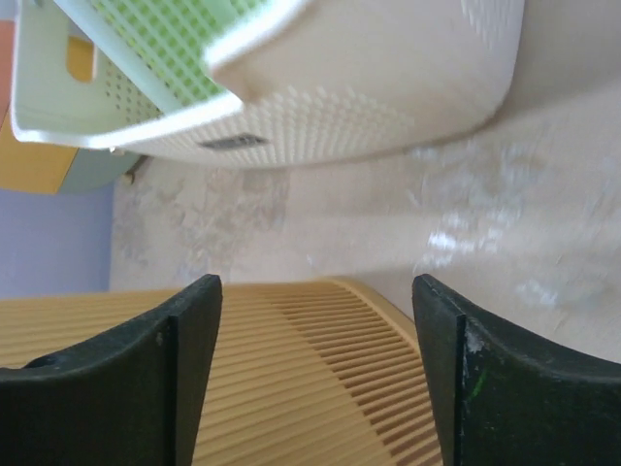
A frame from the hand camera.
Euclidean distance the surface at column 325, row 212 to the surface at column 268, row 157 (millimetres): 71
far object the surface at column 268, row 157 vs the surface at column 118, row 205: surface at column 118, row 205
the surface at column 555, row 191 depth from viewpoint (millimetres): 251
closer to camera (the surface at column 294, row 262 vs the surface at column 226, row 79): surface at column 226, row 79
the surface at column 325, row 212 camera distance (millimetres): 374
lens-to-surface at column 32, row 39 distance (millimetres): 367
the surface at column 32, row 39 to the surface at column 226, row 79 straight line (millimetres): 299
